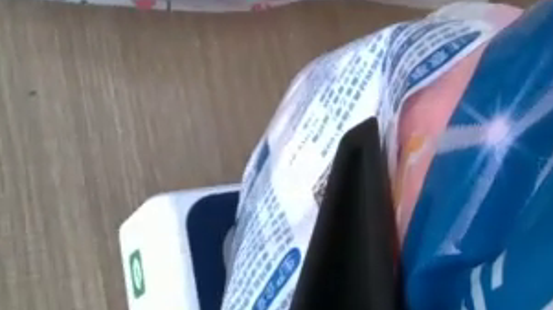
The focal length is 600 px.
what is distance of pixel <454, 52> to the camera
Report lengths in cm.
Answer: Maybe 9cm.
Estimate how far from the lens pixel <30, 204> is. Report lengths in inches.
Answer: Looks like 10in.
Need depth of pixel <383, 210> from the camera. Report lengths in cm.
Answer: 9cm.
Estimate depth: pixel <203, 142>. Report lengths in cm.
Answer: About 30cm from the camera.
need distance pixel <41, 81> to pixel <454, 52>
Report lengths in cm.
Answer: It comes to 23cm.
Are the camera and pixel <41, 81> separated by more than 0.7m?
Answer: No
